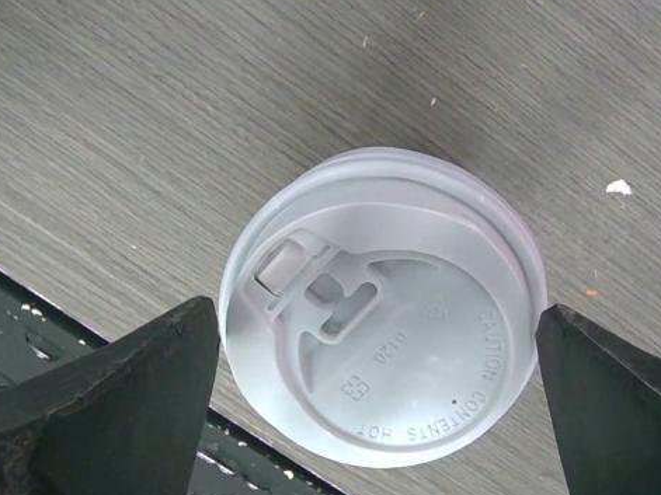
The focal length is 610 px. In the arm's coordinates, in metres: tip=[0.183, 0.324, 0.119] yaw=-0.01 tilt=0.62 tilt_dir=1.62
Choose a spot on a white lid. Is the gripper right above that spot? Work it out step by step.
White lid: pixel (385, 297)
Spot straight below the gripper: (376, 314)
Gap right in the image ≈ 0.002 m
Gap up in the image ≈ 0.004 m
Image right, in the arm's axes = (cos(yaw), sin(yaw)) = (cos(-0.01), sin(-0.01)) = (1.000, -0.010)
Image up, in the arm's axes = (-sin(yaw), cos(yaw)) = (0.010, 1.000)
Move = gap right × image right + gap up × image up = 0.002 × (1.000, -0.010) + 0.004 × (0.010, 1.000) = (0.002, 0.004) m
Goal = tip + move = (0.183, 0.324) + (0.002, 0.004) = (0.185, 0.328) m
Distance to move = √(0.002² + 0.004²) = 0.004 m
Lined up (within 0.02 m)? 0.004 < 0.02, so yes
